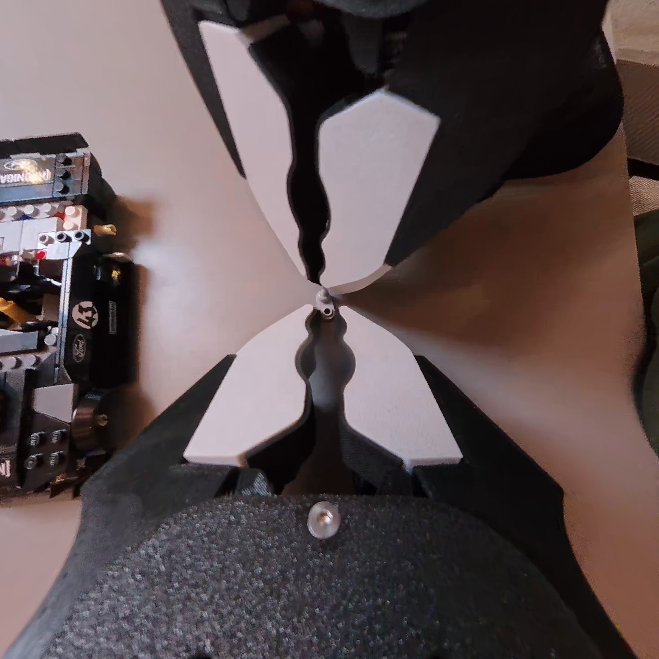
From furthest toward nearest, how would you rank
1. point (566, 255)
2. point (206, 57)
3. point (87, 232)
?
point (566, 255) > point (87, 232) > point (206, 57)

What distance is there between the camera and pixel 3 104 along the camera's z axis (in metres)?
0.17

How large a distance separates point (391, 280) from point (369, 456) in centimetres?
10.5

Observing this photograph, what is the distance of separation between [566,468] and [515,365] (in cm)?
5.2

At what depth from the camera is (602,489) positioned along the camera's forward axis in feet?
0.43

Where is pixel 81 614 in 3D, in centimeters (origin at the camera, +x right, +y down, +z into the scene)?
(-3.5, 4.0, 3.9)

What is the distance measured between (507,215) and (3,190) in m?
0.26

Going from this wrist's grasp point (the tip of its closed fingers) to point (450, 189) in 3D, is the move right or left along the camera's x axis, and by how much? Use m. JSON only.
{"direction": "right", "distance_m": 0.026}

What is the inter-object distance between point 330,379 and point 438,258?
0.09 m

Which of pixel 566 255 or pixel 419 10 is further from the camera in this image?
pixel 566 255

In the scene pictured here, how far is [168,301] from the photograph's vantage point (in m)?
0.15

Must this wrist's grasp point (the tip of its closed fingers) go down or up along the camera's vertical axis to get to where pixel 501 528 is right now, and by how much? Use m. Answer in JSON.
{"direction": "down", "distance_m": 0.047}

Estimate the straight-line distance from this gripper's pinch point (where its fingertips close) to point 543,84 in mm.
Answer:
112

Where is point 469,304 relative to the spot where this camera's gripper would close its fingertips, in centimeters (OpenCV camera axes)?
(7.7, -0.4, 0.6)

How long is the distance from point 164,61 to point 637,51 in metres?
1.88

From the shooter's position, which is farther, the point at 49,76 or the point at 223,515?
the point at 49,76

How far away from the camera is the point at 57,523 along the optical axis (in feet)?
0.41

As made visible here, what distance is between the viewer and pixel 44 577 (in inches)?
4.81

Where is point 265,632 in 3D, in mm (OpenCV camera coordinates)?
(-9, 41, 38)

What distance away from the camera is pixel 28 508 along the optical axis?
12.8 cm

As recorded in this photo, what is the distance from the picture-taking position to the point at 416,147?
2.13 inches

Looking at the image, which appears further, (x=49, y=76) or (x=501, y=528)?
(x=49, y=76)

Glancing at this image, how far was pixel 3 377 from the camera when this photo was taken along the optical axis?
4.37 inches

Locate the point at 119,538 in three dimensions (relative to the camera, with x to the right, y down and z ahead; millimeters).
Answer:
(-38, 37, 49)

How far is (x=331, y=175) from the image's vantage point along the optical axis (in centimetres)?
7.2

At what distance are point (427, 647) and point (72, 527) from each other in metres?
0.17

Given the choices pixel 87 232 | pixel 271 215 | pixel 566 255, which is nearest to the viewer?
pixel 271 215
